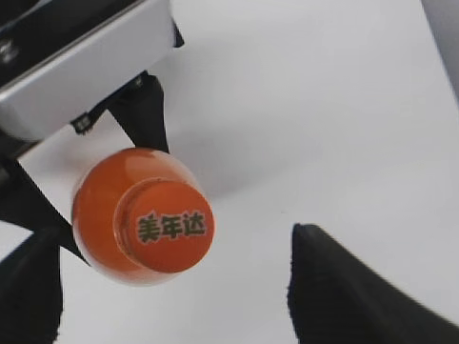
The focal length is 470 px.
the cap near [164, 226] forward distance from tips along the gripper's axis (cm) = 2.7
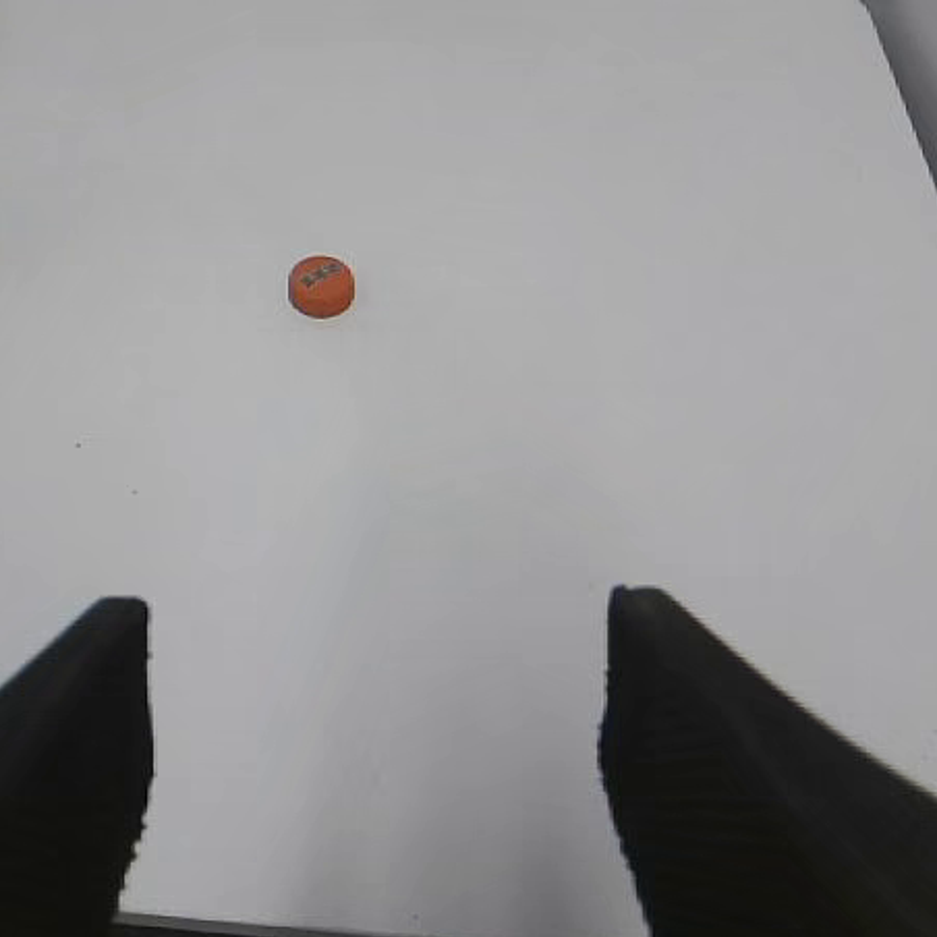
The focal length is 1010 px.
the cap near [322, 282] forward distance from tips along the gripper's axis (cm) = 34.4
